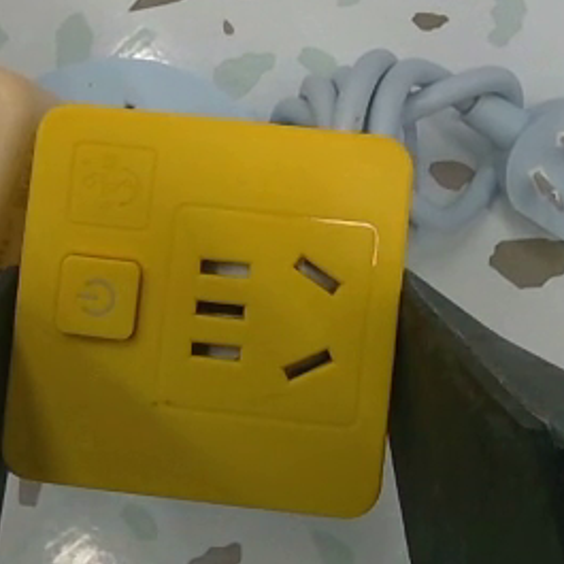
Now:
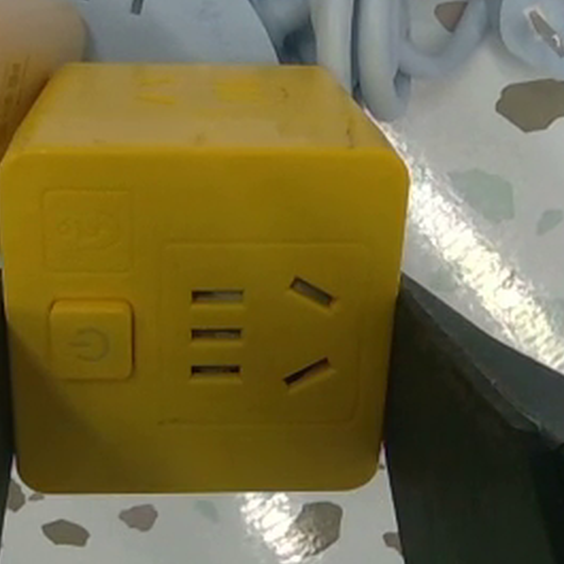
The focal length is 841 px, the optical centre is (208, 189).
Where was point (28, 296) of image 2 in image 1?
moved
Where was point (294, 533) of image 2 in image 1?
out of view
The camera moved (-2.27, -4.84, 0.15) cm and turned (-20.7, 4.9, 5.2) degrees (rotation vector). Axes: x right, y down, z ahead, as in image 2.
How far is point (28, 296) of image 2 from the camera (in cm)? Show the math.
Match in image 1: it moved, so can't triangulate
Estimated depth ≈ 12.2 cm
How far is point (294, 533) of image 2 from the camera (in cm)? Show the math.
Match in image 1: out of view, so can't triangulate
Estimated depth ≈ 24.7 cm
